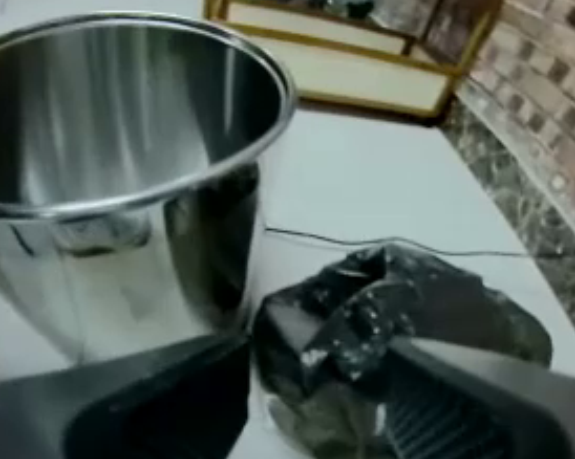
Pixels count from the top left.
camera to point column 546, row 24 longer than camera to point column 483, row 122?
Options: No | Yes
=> No
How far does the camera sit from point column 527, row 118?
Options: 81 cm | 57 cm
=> 57 cm
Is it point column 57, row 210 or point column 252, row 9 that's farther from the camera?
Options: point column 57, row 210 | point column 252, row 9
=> point column 252, row 9
